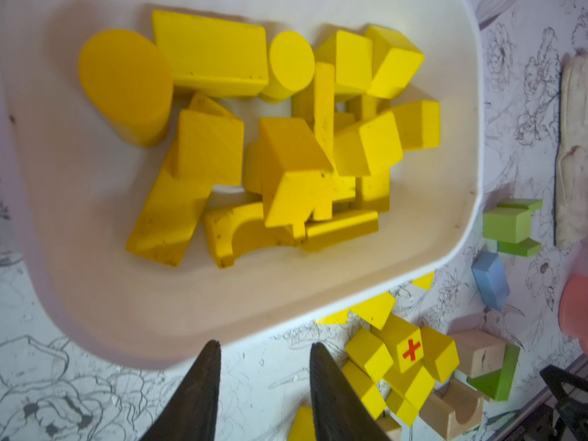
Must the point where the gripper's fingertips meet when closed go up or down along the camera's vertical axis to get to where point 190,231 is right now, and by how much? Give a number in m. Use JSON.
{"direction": "up", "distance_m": 0.043}

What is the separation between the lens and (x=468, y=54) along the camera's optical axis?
0.169 meters

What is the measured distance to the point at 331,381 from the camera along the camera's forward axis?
75mm

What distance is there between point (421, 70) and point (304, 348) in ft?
0.711

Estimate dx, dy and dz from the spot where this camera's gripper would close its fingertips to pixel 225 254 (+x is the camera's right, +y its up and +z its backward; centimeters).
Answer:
(-2.8, 3.1, -3.9)

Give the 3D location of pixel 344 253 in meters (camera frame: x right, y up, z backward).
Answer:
(0.034, -0.021, -0.178)

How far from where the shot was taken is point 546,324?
421mm

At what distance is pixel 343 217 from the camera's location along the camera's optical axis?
0.176 meters

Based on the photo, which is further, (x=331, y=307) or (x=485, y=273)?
(x=485, y=273)

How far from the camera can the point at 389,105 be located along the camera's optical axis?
0.621 feet

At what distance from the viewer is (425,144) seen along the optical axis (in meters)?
0.177

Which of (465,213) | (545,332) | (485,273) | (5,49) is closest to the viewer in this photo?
(5,49)

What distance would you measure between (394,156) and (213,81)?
116mm

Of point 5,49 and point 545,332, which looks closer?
point 5,49

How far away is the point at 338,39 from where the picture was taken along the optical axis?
15.3 centimetres

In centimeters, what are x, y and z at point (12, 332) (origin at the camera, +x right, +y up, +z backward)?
(-14.8, -5.5, -11.5)

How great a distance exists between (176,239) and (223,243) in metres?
0.027

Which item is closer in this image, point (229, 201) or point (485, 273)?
point (229, 201)

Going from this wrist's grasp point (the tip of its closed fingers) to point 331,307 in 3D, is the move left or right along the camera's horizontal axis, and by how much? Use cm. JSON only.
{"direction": "right", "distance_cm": 2.9}

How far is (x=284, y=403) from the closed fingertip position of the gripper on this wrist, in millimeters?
141

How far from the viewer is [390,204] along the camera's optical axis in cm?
22.1

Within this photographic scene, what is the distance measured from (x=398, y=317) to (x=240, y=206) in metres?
0.183

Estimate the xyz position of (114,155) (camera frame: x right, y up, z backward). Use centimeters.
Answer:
(-9.9, 3.4, -12.6)

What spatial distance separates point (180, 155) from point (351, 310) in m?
0.168

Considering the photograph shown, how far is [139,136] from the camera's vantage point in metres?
0.102

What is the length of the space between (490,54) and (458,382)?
1.113 ft

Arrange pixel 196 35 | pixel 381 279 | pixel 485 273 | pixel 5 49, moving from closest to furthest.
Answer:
1. pixel 5 49
2. pixel 196 35
3. pixel 381 279
4. pixel 485 273
